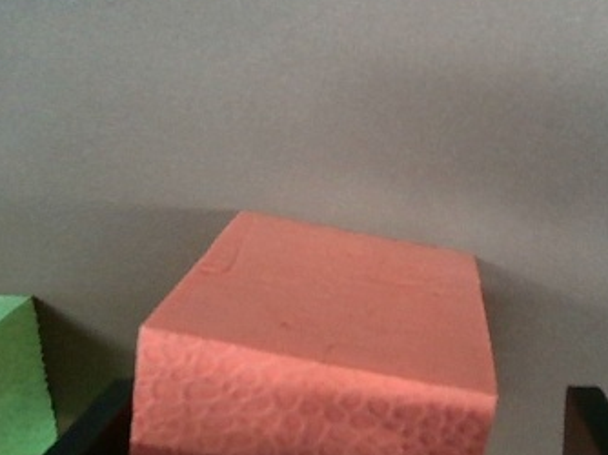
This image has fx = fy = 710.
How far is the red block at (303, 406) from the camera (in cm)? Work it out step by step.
Real span ≈ 5.9 cm
Opposite edges: (134, 394), (490, 421)
Span in the image = √((490 − 134)² + (421 − 394)²) = 357 px
Depth = focal length × real span / span in the image = 710 × 5.9 / 357 = 11.7 cm
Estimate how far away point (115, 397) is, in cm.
13.9
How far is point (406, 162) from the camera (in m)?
0.170
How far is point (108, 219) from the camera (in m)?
0.177
